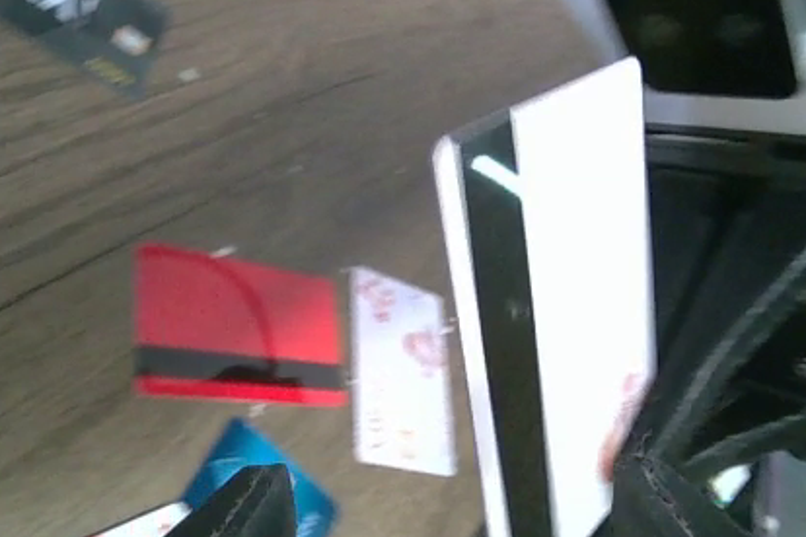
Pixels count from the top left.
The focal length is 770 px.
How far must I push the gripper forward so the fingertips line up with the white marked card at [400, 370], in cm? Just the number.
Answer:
20.3
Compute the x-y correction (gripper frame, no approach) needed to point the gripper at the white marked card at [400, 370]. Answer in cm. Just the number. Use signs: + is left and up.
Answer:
[2.2, -12.3]
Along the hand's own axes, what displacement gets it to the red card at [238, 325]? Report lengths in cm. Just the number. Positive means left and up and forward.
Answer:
[7.8, -7.7, 16.6]
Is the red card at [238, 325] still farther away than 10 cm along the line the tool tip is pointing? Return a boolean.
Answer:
true
